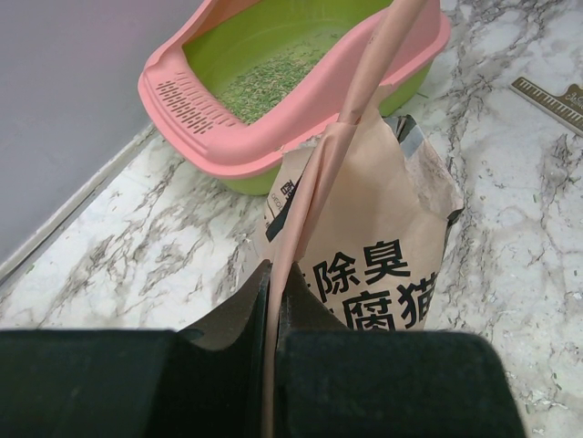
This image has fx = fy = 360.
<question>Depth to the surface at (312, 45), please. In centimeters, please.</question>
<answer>Around 57.4 centimetres.</answer>
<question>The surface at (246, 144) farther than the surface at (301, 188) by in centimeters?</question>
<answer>Around 24.3 centimetres.</answer>
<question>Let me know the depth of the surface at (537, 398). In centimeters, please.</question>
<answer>Around 29.0 centimetres.</answer>
